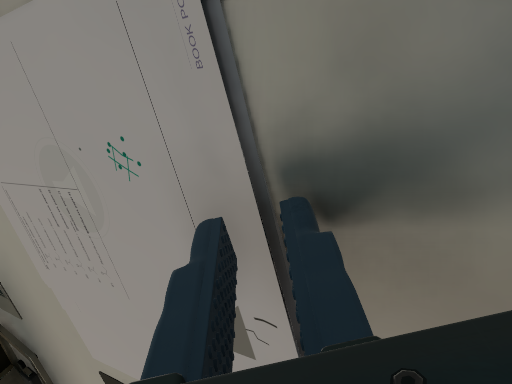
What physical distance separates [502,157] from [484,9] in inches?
1.52

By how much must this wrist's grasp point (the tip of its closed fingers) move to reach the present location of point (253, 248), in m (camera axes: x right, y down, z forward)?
(-0.002, 0.011, 0.029)

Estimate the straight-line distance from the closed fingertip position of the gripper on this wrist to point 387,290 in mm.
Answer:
55

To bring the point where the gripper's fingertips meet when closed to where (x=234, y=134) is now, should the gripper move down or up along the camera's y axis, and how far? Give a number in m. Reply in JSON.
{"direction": "up", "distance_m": 0.036}

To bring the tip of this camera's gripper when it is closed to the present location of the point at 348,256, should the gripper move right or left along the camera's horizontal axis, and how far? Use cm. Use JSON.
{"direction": "right", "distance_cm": 3.5}

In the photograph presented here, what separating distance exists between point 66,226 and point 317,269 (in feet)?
0.810

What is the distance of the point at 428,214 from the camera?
12.9cm

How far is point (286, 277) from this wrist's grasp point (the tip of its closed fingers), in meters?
0.040

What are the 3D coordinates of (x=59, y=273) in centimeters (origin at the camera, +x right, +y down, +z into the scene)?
(-17.2, 7.1, 35.2)

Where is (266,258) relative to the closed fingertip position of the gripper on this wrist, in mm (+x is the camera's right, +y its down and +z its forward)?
(4, 14, 24)

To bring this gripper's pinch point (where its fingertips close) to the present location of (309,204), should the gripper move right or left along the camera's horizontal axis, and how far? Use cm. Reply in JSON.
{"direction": "right", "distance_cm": 1.8}

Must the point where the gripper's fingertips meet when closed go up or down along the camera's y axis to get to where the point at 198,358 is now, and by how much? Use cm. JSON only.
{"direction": "down", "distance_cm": 2.1}

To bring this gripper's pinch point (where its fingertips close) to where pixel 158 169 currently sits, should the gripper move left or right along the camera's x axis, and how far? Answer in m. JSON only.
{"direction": "left", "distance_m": 0.048}

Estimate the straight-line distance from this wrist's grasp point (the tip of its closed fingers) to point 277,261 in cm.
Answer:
3.4

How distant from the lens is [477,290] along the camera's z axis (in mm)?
132

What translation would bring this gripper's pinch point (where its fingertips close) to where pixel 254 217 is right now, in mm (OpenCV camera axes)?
(-1, -4, 16)

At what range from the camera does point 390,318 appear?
159 millimetres

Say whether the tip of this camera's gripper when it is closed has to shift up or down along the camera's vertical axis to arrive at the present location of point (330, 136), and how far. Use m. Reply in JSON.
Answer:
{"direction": "up", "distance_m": 0.033}

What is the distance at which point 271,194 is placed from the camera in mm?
165

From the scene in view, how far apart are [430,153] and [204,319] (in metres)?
0.080
